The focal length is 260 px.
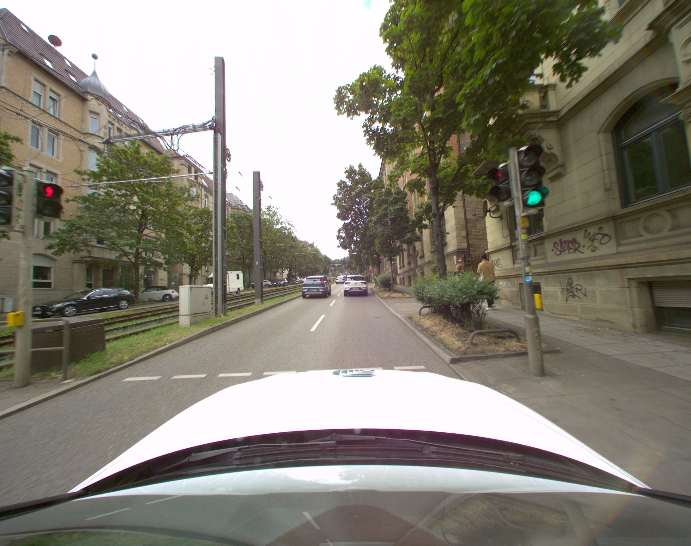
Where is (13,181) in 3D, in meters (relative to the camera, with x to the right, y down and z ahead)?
(-4.95, -1.31, 3.81)

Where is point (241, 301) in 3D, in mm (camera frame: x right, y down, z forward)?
(-8130, 2173, 19241)

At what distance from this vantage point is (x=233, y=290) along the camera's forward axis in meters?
29.4

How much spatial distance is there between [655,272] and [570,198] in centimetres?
244

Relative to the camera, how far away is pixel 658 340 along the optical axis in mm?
4336

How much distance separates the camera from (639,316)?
4.92m

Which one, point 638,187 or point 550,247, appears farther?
point 550,247

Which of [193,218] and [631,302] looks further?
[193,218]

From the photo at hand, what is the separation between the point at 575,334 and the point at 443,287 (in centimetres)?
262

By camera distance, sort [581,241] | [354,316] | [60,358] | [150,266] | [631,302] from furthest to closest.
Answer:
[150,266]
[354,316]
[581,241]
[631,302]
[60,358]

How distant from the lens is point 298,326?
8.05 metres

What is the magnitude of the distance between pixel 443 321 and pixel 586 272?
130 inches

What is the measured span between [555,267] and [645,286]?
1779 mm

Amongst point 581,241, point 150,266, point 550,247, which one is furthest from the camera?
point 150,266

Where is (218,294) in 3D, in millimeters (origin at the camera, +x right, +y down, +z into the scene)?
(-5031, 884, 9840)

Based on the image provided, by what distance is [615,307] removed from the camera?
207 inches

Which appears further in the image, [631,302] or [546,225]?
[546,225]

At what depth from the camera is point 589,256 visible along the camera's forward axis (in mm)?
5791

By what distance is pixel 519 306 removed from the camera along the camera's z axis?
8.32 meters

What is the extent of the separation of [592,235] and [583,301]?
4.93 ft

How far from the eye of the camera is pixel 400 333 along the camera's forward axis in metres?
6.77

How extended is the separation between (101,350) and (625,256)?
9.98 meters

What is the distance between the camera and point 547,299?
7104 mm
